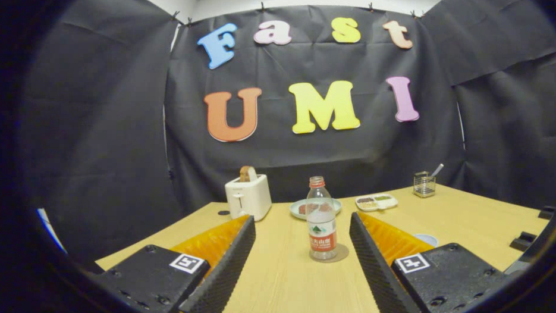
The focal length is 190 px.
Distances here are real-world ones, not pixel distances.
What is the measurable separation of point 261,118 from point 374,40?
0.928 metres

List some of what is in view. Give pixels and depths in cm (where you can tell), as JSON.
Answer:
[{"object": "round coaster", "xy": [340, 257], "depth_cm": 38.0}, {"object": "wooden table", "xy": [285, 289]}, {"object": "small compartment tray", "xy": [376, 201], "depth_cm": 66.3}, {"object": "cup", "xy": [427, 239]}, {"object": "white toaster", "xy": [248, 196], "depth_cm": 64.7}, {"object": "glass holder", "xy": [424, 184]}]

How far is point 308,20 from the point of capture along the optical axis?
0.960 metres

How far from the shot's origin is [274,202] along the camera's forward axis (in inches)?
36.71

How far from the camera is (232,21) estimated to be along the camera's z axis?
3.302ft

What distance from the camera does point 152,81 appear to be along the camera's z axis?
0.854m

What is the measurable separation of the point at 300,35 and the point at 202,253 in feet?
4.163

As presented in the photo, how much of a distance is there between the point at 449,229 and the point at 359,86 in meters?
0.902

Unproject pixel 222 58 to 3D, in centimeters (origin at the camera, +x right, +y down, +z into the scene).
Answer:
(-35.4, -65.9, 100.1)

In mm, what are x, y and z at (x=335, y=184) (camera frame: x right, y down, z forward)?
(274, 158, 912)

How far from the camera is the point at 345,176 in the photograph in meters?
0.907

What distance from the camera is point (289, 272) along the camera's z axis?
35.0 centimetres

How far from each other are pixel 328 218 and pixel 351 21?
135.7 centimetres

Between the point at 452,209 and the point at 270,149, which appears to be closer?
the point at 452,209

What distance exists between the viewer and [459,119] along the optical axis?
789mm

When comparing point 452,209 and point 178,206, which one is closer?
point 452,209

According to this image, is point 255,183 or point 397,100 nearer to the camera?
point 255,183

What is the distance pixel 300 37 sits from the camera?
0.966 m
